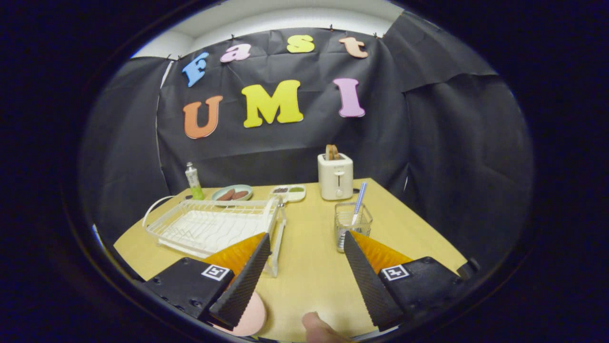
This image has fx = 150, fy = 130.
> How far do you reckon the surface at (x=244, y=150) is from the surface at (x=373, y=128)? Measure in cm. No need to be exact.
Somewhere around 79cm.
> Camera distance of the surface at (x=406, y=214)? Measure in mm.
420mm from the camera.
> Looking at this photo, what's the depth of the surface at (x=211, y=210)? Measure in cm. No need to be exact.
Estimated at 53cm.
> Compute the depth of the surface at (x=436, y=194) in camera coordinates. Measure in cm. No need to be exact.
I'd say 62cm.
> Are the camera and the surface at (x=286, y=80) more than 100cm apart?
No
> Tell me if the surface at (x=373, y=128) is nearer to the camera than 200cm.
Yes
